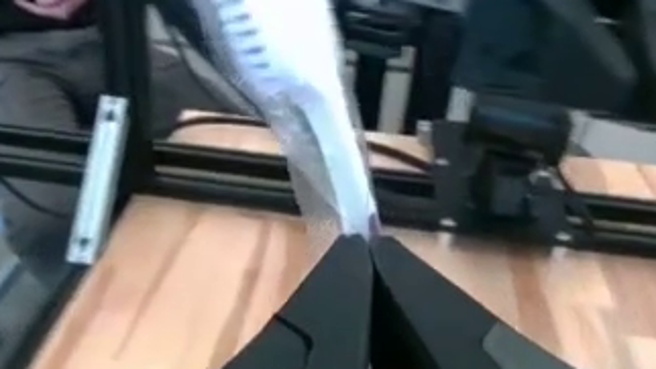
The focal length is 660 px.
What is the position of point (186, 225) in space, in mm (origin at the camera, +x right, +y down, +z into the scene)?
(-133, 38, 622)

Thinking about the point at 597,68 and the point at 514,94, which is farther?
the point at 514,94

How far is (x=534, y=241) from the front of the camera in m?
0.638

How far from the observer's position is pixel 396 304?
8.2cm

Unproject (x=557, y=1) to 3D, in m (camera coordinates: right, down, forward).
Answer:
(0.075, -0.060, 0.216)

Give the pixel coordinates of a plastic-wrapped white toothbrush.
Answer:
(253, 5)

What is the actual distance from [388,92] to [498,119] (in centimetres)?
44.5

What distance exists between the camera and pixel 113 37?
0.562 m

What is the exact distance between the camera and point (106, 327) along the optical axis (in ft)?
1.677

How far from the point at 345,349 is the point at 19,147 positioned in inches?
27.46

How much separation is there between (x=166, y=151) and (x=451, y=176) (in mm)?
296

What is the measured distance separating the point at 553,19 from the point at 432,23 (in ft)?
0.169

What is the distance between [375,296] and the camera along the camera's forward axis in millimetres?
87

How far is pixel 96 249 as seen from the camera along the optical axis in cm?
57.6

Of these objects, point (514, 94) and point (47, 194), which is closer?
point (514, 94)

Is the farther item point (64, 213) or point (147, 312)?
point (64, 213)

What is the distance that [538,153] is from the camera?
60.5 centimetres

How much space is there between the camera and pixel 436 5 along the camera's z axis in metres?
0.248
